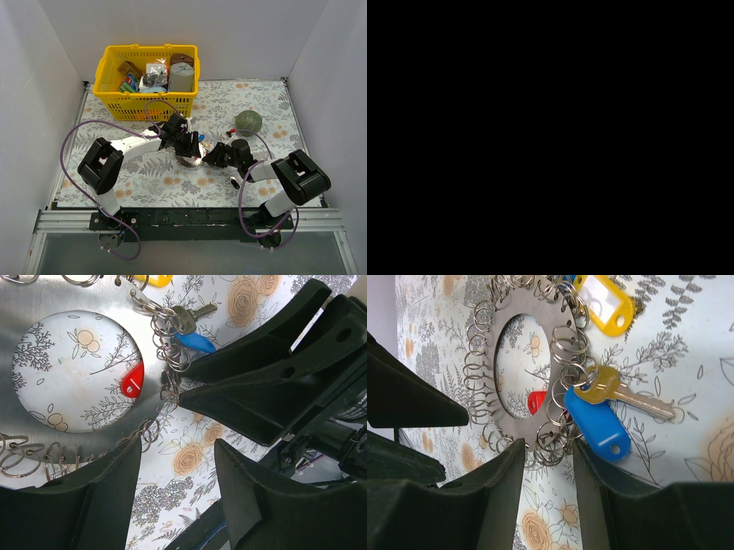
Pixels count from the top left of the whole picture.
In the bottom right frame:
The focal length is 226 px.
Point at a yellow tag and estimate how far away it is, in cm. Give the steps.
Location: (608, 304)
Edges: (589, 314), (617, 286)
Size in the image = √((617 - 589)² + (314 - 286)²) = 40 px
True size ≈ 2.1 cm
Depth = focal length · true size / size in the image = 226 · 2.1 / 40 = 11.9 cm
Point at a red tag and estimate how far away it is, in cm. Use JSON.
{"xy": [537, 401], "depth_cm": 17.6}
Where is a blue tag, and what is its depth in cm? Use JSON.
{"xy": [596, 421], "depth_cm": 12.7}
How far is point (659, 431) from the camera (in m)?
0.112
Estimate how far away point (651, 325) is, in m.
0.111
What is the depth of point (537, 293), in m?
0.170
